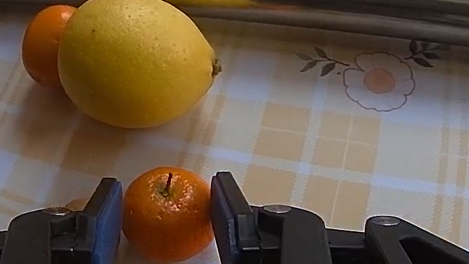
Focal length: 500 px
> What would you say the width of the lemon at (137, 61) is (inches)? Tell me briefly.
To grasp the lemon at (137, 61), the gripper must open about 2 inches.
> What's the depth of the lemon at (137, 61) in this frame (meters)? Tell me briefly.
Along the camera's viewing axis, the lemon at (137, 61) is 0.18 meters out.
